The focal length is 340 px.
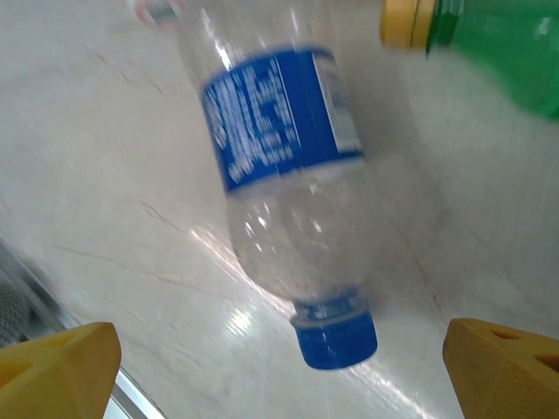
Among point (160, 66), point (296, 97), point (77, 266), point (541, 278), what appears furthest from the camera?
point (77, 266)

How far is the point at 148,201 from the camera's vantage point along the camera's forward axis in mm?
199

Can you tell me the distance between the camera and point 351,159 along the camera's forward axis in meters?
0.12

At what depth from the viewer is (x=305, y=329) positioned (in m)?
0.13

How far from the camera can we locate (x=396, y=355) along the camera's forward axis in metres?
0.15

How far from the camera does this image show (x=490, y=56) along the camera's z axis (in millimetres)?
111

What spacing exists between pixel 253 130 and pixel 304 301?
0.207 ft

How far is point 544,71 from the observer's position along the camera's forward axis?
101mm

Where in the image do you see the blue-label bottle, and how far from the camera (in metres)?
(288,175), 0.112 metres

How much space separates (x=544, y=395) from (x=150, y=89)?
0.21m

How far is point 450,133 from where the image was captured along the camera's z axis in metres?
0.14

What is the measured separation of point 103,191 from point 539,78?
0.22m

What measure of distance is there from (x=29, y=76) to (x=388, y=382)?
0.29 m

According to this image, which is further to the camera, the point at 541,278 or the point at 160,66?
the point at 160,66

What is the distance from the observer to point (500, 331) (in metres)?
0.08

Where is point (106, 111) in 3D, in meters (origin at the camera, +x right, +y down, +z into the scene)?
(-0.105, -0.062, 0.212)

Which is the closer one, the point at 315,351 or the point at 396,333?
the point at 315,351

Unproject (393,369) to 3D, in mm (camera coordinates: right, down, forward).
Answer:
(52, 70, 151)
